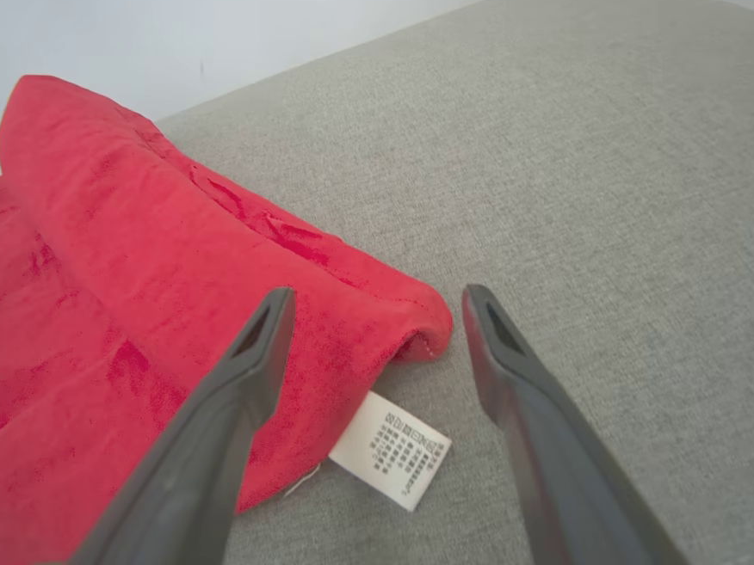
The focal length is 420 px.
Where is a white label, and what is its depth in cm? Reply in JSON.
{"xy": [390, 449], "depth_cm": 13.7}
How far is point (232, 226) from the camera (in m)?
0.183
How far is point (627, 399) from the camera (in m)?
0.133
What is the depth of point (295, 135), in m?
0.286
